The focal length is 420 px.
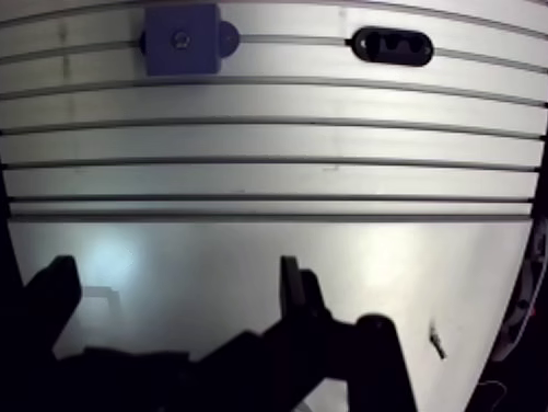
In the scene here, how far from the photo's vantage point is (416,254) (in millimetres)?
578

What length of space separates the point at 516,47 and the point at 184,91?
452mm

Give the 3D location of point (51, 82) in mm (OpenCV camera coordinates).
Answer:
(-283, -161, 469)

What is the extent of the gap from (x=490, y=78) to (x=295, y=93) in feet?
0.886

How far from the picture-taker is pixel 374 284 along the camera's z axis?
1.941ft

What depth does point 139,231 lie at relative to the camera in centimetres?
54.2

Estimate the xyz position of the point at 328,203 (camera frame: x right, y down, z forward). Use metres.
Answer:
(0.072, -0.004, 0.554)

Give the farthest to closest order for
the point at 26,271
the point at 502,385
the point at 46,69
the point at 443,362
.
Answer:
the point at 502,385, the point at 443,362, the point at 26,271, the point at 46,69

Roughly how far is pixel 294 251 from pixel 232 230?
0.292 ft

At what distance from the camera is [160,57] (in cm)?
40.5

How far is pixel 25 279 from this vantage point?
56.0 centimetres

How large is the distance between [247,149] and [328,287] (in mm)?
228

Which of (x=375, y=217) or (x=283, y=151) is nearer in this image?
(x=283, y=151)

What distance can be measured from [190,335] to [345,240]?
0.273 metres

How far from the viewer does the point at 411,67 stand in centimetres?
48.9

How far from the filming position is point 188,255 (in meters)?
0.560

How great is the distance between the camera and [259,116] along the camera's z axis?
1.667 feet

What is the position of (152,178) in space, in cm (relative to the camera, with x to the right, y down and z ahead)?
(-15.6, -3.6, 52.6)

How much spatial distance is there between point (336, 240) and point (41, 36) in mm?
478

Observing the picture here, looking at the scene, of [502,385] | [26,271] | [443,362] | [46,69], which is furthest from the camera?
[502,385]

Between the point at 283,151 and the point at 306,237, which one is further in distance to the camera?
the point at 306,237

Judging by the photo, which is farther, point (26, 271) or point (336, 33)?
point (26, 271)

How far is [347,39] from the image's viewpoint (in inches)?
18.88
